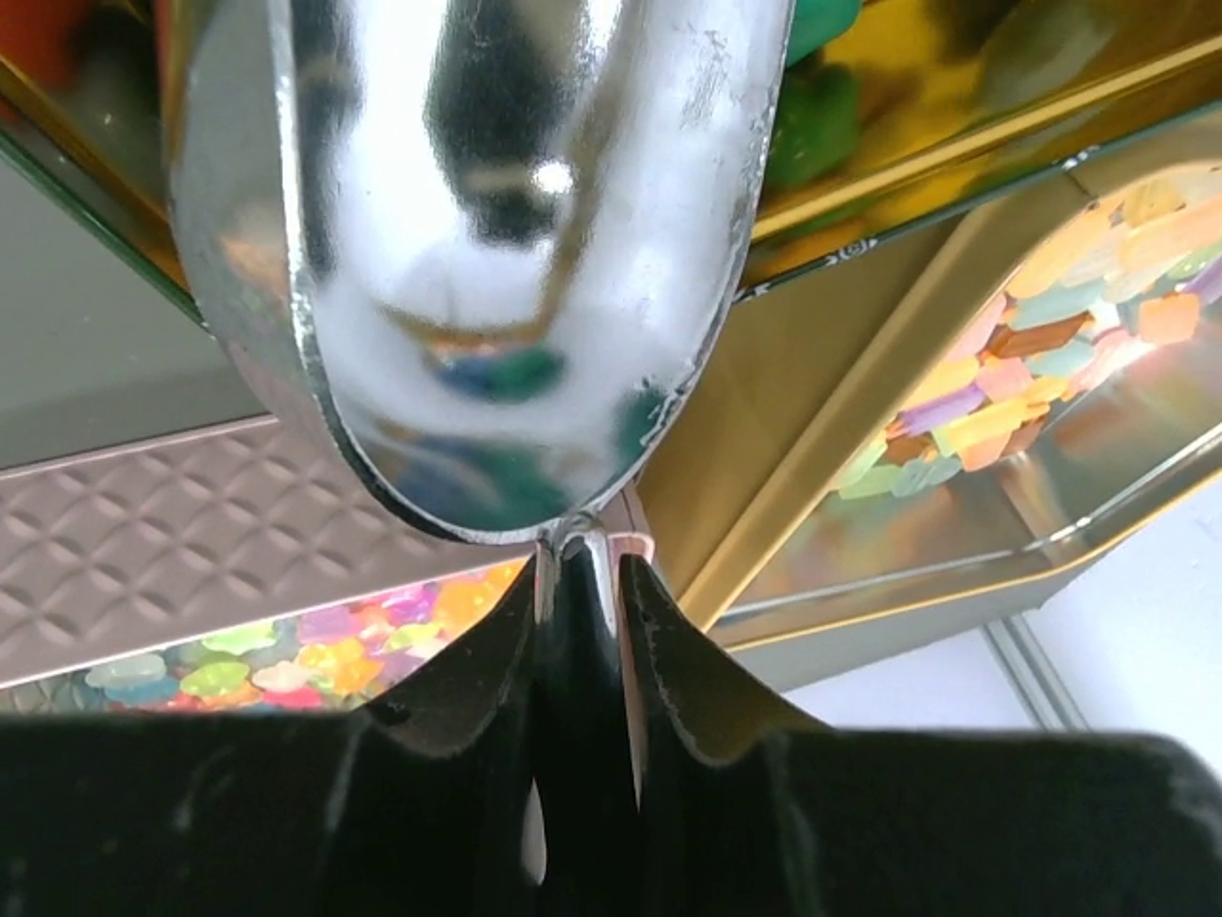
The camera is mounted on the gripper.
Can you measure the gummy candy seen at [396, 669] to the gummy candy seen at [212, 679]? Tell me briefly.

Straight line: 6.5cm.

